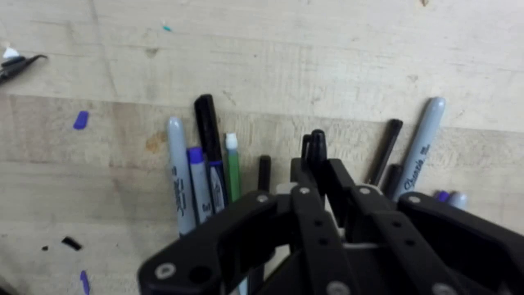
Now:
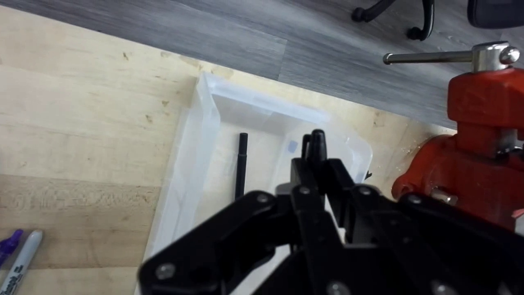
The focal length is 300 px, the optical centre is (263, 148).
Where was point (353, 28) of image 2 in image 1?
out of view
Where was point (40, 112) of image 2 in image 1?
[493, 43]
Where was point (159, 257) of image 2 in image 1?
on the gripper
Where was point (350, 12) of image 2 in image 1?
out of view
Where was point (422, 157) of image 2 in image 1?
out of view
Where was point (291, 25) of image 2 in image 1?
out of view
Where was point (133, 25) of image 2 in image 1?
out of view
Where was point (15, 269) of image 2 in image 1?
hidden
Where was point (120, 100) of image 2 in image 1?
out of view
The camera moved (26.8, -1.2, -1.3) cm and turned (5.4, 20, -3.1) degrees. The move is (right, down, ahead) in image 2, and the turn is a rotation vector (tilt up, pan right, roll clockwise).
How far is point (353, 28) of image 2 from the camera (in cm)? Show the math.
Same point in image 1: out of view, so can't triangulate
Estimated depth ~ 143.3 cm
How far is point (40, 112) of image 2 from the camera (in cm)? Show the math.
Same point in image 1: (493, 43)
Lens distortion: small
Without the rotation = (493, 43) rotated by (-5.4, -20, 3.1) degrees = (358, 96)
Shift in x = 358 - 40 = 318 px
Pixels from centre = 358 - 263 = 95 px
Depth = (focal length * move right - pixels from centre * move ahead) / shift = (300 * 26.8 - 95 * (-1.3)) / 318 = (8040 - (-123.5)) / 318 = 8163.5 / 318 = 25.7 cm
